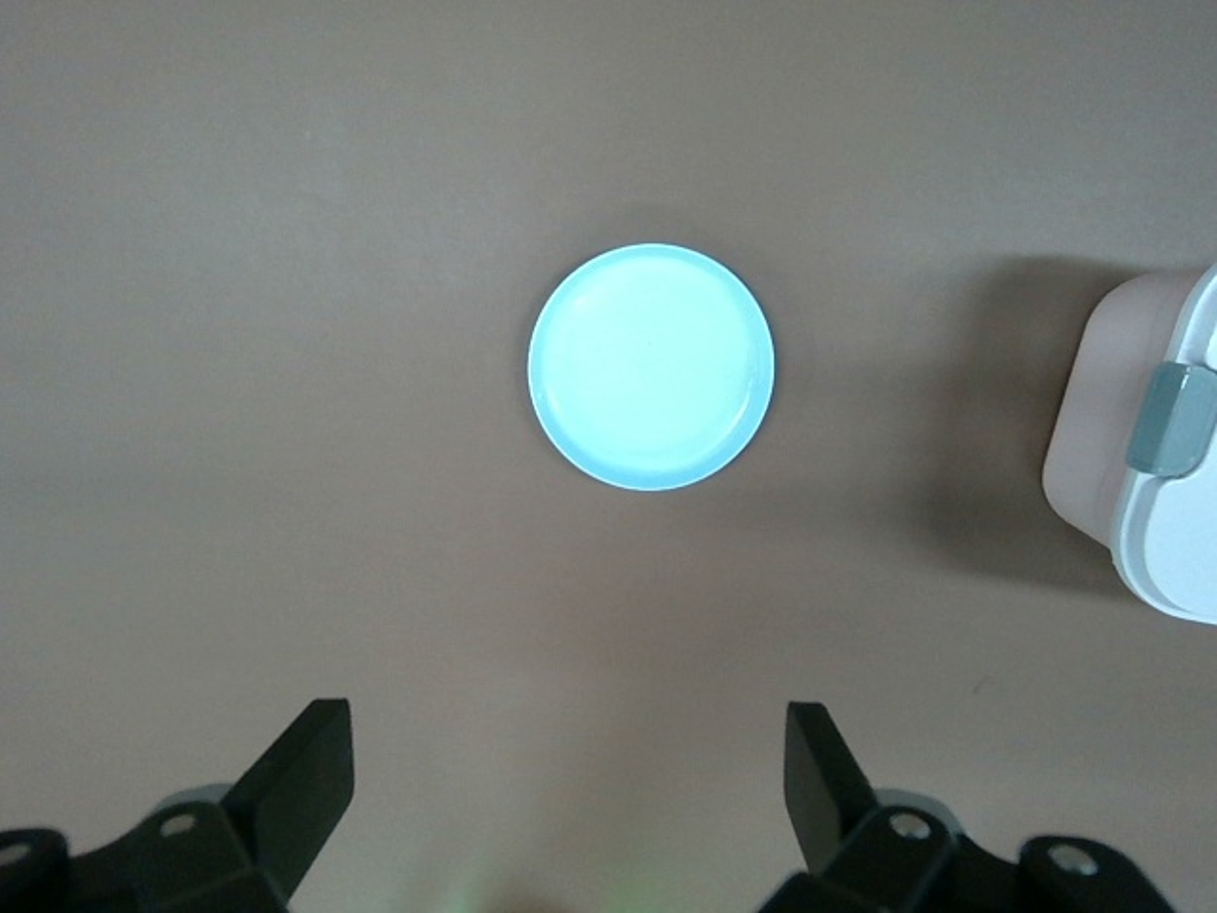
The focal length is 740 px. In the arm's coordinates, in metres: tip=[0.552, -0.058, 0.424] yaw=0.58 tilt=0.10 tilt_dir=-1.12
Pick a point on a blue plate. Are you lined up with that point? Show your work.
Blue plate: pixel (653, 343)
Where the gripper would land: (608, 442)
Offset right in the image ≈ 0.035 m
Offset up in the image ≈ 0.076 m
Image right, in the arm's axes = (cos(yaw), sin(yaw)) = (cos(0.58), sin(0.58)) = (0.836, 0.548)
Image up, in the arm's axes = (-sin(yaw), cos(yaw)) = (-0.548, 0.836)
Move = offset right × image right + offset up × image up = 0.035 × (0.836, 0.548) + 0.076 × (-0.548, 0.836) = (-0.012, 0.083) m
Target = tip + move = (0.552, -0.058) + (-0.012, 0.083) = (0.540, 0.025) m
Length of the move = √((-0.012)² + 0.083²) = 0.084 m
Lined up (within 0.02 m)? 0.084 ≥ 0.02, so no
